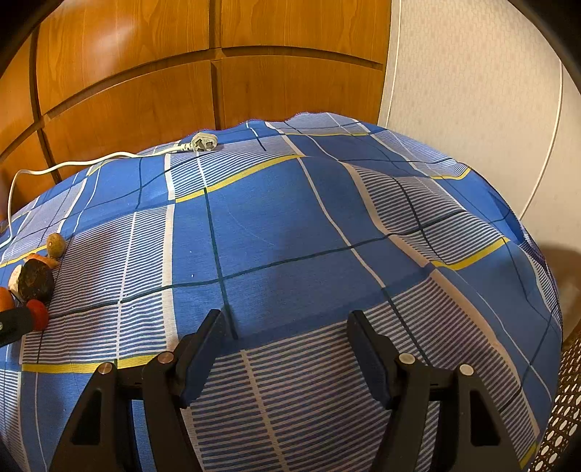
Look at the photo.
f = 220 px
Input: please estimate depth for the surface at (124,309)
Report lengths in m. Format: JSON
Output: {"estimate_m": 0.116}
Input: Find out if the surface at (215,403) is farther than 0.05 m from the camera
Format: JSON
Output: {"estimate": true}
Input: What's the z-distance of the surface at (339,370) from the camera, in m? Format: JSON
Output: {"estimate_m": 0.100}
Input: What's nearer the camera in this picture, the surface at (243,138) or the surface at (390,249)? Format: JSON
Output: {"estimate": "surface at (390,249)"}
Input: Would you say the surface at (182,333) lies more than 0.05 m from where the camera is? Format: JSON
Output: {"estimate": true}
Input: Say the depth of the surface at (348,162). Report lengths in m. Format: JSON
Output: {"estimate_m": 0.268}
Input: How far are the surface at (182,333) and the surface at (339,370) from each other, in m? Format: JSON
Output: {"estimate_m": 0.087}
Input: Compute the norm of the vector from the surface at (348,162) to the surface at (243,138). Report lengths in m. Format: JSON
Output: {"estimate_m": 0.170}
